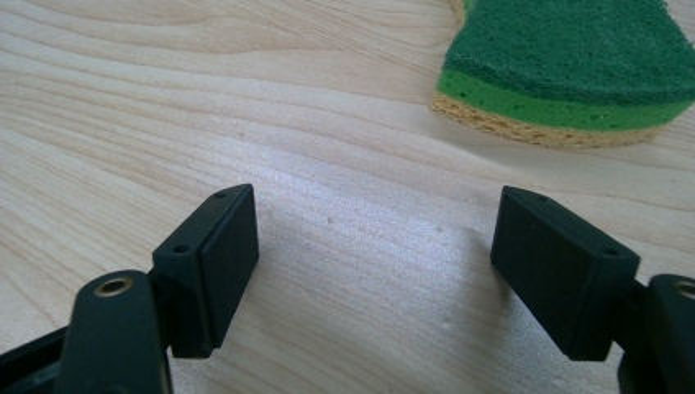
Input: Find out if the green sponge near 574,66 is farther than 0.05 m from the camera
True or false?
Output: true
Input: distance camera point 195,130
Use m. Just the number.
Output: 0.128
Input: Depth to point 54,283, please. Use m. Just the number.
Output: 0.102
